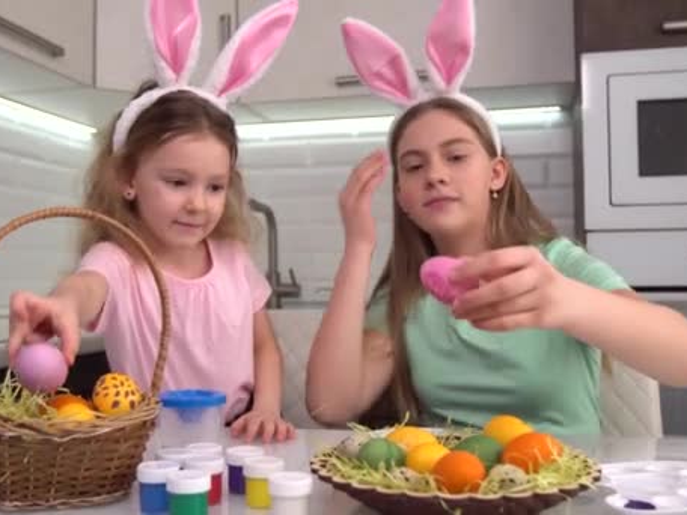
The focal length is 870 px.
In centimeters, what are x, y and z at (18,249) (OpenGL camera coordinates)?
(-94, 2, -251)

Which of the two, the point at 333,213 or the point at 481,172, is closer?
the point at 481,172

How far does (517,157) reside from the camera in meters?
2.72

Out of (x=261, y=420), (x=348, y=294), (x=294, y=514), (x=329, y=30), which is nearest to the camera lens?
(x=294, y=514)

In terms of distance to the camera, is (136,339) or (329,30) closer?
(136,339)

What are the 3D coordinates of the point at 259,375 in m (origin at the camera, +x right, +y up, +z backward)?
(-0.14, -0.19, -1.41)

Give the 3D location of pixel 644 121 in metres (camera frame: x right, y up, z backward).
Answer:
(0.73, 0.33, -2.15)

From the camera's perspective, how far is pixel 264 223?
281cm

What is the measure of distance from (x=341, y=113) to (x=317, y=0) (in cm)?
39

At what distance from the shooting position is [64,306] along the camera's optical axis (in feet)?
2.84

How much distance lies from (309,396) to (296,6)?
585 mm

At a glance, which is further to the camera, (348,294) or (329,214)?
(329,214)

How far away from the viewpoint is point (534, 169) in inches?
107

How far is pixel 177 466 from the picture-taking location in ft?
2.46

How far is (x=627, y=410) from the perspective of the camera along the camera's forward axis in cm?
143

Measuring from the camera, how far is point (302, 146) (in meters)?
2.88

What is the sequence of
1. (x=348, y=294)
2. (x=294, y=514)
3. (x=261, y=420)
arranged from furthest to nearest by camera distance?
(x=348, y=294), (x=261, y=420), (x=294, y=514)

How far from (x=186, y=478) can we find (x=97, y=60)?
185cm

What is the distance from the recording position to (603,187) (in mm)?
2145

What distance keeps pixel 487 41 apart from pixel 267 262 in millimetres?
965

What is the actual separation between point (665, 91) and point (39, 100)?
167cm

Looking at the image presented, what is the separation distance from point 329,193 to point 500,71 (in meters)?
0.75

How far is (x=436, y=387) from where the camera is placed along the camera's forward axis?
1.31 m
